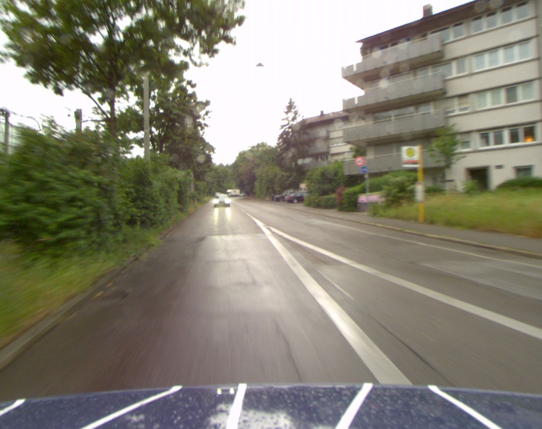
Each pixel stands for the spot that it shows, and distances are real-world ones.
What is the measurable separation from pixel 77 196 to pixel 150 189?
26.1 feet

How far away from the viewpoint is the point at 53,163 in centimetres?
679

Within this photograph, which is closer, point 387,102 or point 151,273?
point 151,273

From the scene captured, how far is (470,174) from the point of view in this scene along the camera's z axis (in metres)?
28.1

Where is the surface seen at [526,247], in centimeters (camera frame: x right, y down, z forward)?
(580, 73, 904)

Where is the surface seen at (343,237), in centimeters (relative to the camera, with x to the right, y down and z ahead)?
(197, 62, 1065)

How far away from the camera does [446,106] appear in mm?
27490

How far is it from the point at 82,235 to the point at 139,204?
20.2ft

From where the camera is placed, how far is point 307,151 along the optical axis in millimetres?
71859

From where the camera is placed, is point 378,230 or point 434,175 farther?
point 434,175

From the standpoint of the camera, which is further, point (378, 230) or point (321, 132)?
point (321, 132)

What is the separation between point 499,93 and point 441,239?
2237 centimetres

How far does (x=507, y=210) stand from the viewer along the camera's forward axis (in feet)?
40.5

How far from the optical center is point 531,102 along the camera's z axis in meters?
25.8

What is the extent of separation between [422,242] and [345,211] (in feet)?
37.5

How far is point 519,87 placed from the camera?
26.5m

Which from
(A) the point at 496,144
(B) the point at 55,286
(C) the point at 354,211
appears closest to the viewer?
(B) the point at 55,286

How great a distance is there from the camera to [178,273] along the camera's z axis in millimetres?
7907

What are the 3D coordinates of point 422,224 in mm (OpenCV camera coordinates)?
(5246, 317, 13565)

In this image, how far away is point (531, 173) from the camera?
2446 cm

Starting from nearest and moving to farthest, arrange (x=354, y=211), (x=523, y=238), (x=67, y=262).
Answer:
(x=67, y=262) < (x=523, y=238) < (x=354, y=211)

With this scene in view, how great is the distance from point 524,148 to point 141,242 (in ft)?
86.5

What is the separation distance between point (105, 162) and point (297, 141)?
60.3m
